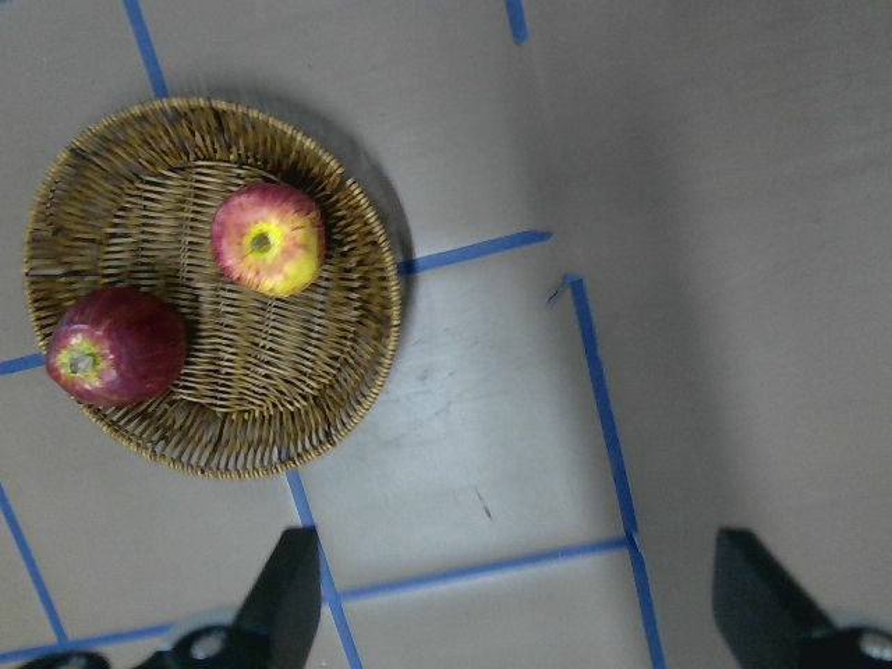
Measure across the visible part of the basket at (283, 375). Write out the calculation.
Real size ≈ 24.9 cm
Opposite edges: (101, 121), (325, 450)
Size in pixels = sqrt((325 - 101)^2 + (450 - 121)^2) = 398 px
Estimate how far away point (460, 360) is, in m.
0.457
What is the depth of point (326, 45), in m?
0.412
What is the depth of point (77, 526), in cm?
50.5
